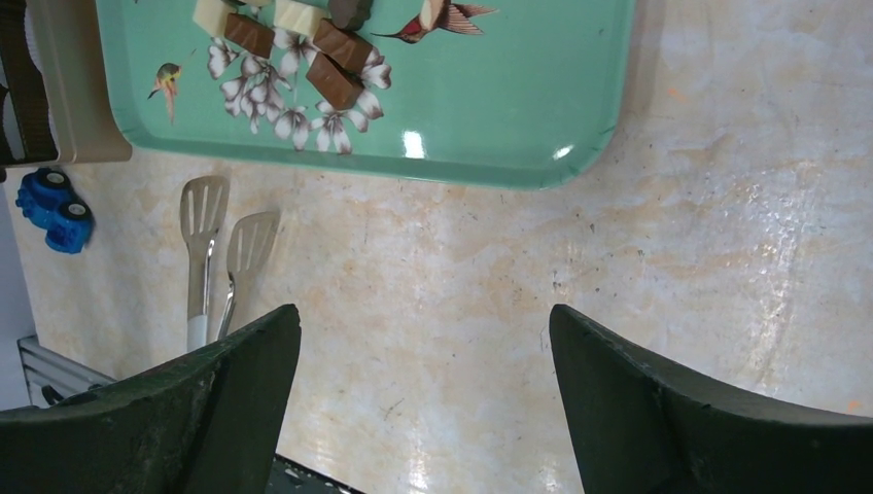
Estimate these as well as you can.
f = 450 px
The gap from the gripper tips to the chocolate at (x=338, y=84) is around 7.9 inches.
From the fingertips, the distance to the tray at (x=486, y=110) comes to 6.3 inches.
